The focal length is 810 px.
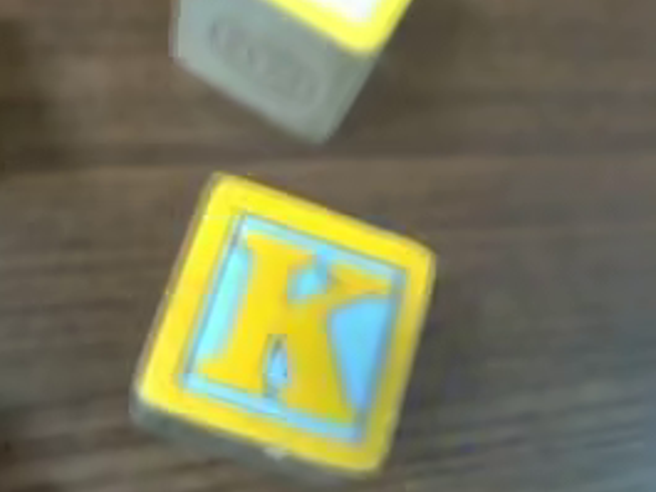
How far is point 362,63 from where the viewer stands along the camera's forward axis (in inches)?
4.58

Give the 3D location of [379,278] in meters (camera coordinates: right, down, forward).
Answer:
(0.007, 0.004, 0.101)

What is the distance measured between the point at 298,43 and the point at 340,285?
0.126 feet

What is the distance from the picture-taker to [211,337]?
0.095 m

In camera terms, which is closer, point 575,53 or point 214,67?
point 214,67

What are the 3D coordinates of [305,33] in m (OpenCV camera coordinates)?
(-0.003, -0.030, 0.114)

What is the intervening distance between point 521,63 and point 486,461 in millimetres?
76

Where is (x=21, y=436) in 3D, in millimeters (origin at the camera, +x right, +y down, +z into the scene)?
(-45, 28, 117)

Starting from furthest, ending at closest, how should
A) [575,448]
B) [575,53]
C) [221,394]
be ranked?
[575,53], [575,448], [221,394]

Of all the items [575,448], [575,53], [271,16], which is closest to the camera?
[271,16]

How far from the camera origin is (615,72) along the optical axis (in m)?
0.161

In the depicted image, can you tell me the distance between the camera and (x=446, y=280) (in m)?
0.139

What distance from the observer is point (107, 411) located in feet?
0.395

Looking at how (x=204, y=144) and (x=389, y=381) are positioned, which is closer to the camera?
(x=389, y=381)

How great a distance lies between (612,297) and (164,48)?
9.1 centimetres

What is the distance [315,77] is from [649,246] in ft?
0.240

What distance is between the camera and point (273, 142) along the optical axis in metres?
0.139

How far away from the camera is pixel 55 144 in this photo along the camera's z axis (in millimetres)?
130

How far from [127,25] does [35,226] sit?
39 mm

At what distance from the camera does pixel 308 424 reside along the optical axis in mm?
95

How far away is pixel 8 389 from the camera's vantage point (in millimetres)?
118

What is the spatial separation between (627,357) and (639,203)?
0.030 metres
